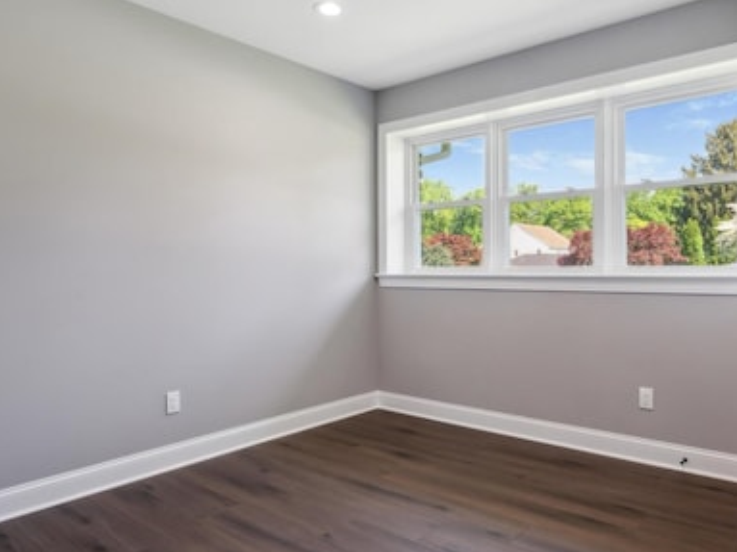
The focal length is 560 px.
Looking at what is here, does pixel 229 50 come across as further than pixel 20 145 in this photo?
Yes

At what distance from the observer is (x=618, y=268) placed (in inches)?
131

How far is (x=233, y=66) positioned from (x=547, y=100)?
1.98 metres

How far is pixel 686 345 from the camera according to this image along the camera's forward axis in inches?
115

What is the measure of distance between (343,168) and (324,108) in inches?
17.6

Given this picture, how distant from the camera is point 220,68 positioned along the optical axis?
3.47 m

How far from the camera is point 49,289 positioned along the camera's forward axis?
9.22 feet

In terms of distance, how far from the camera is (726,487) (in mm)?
2694

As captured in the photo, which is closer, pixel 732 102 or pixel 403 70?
pixel 732 102

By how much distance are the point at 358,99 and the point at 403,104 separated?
13.8 inches

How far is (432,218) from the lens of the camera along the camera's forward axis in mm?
4438

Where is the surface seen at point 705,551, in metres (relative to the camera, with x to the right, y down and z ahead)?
(1.31, 1.07, 2.11)

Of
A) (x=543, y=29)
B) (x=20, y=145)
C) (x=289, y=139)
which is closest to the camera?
(x=20, y=145)

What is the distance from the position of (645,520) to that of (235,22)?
3318mm

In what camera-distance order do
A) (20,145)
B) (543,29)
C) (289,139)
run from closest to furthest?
(20,145)
(543,29)
(289,139)

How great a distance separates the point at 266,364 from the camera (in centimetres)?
374

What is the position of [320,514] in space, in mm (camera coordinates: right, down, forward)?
(-210, 1081, 2594)

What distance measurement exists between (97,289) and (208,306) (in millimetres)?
646

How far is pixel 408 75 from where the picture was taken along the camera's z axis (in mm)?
4139

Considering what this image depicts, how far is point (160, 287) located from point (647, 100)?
300 centimetres

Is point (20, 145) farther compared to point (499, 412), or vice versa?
point (499, 412)

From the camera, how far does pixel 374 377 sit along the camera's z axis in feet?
14.7

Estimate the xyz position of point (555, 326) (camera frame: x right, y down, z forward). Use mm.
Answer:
(1178, 312, 3463)
